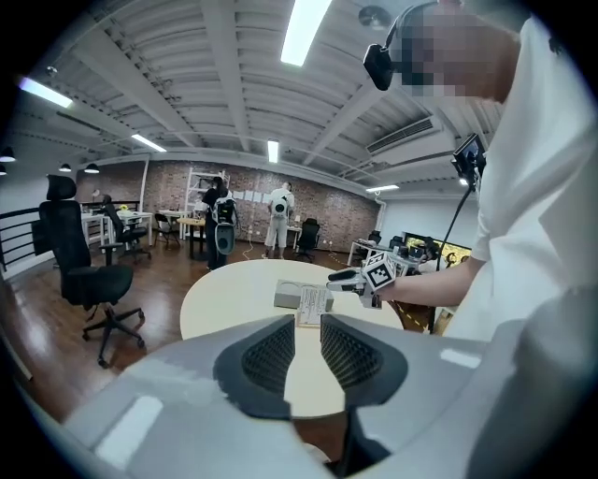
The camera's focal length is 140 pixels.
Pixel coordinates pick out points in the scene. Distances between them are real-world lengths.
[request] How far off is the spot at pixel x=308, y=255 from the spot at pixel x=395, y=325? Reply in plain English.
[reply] Roughly 11.3 ft in a straight line.
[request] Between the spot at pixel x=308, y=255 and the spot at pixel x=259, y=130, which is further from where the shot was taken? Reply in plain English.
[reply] My answer is the spot at pixel x=308, y=255.
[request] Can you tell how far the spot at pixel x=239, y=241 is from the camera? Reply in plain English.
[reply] Around 13.7 ft.
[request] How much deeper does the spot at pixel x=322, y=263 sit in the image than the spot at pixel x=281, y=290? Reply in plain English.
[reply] I'd say 10.4 ft.
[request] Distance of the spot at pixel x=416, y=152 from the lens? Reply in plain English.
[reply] It's roughly 5.7 ft from the lens.
